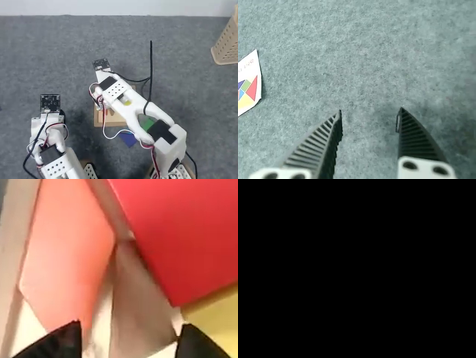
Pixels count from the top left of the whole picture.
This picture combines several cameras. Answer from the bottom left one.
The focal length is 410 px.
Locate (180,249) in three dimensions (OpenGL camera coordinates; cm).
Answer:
(1.8, 0.6, -12.4)

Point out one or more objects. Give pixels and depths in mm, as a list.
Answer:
- small tan triangle (134,312): 121 mm
- large red triangle (217,213): 120 mm
- square wooden tray (19,222): 132 mm

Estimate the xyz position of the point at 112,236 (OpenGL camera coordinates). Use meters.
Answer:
(-0.002, 0.010, -0.125)

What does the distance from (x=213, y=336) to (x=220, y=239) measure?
0.032m

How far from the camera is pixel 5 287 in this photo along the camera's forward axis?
141 millimetres

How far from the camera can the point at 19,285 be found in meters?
0.138

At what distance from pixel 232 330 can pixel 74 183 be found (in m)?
0.067

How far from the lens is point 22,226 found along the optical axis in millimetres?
133

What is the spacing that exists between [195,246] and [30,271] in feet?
0.172

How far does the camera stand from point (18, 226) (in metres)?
0.133

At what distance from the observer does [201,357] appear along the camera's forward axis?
110mm

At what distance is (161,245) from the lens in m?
0.124

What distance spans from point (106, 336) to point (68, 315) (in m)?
0.017

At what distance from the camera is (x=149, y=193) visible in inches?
4.68

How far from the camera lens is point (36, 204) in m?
0.126
